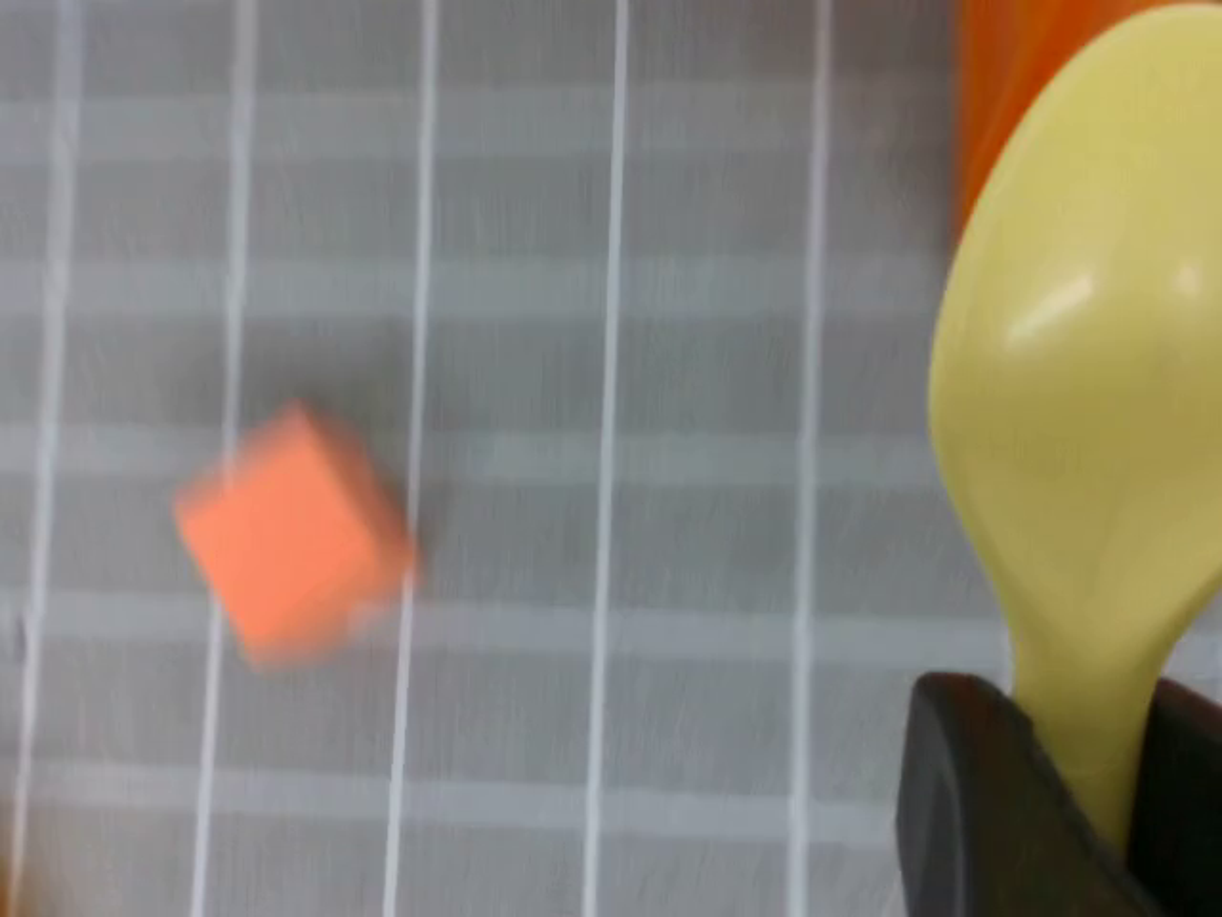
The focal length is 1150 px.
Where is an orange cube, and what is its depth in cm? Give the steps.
Pixel: (294, 533)
Endpoints: (212, 589), (379, 484)
Apparent span = √((379 − 212)² + (589 − 484)²) = 197 px
Physical span ≈ 4.8 cm
Distance from the camera = focal length × physical span / apparent span = 1150 × 4.8 / 197 = 28.0 cm
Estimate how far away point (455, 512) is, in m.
0.299
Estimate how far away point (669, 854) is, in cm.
28.4
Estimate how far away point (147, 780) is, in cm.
29.7
